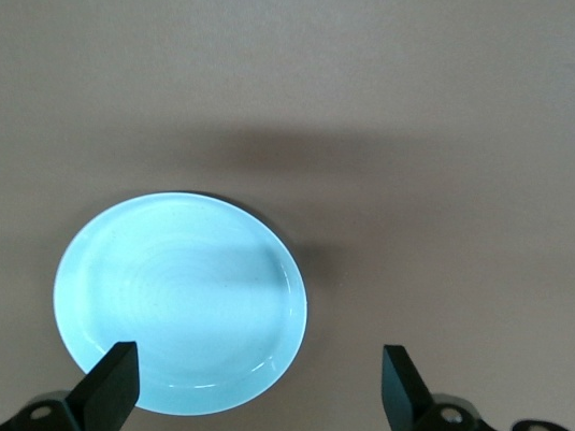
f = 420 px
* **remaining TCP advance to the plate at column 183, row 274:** 6.0 in.
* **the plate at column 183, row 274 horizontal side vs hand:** Left.
